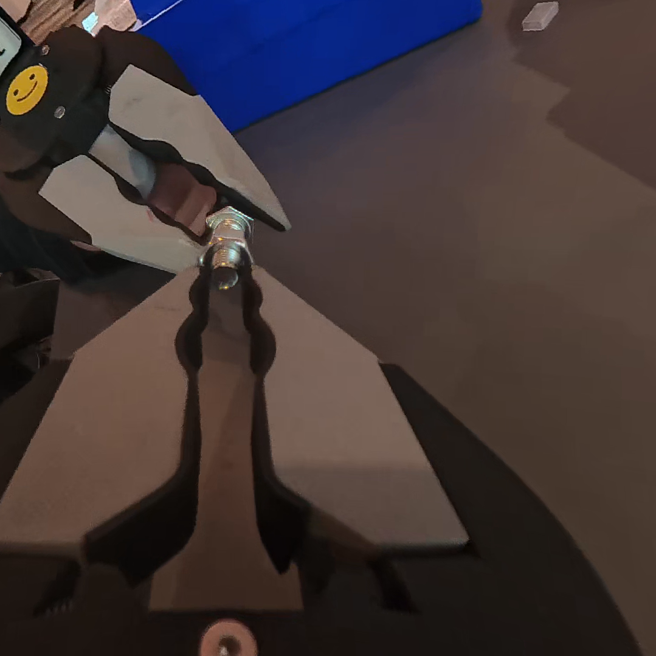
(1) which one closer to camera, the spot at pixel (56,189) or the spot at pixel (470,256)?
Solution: the spot at pixel (56,189)
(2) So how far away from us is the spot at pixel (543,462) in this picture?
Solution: 18.8 centimetres
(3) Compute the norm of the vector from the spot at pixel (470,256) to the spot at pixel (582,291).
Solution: 4.6 centimetres
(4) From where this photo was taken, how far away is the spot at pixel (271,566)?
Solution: 19.8 centimetres
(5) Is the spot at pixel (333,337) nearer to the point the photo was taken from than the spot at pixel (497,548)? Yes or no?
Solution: no
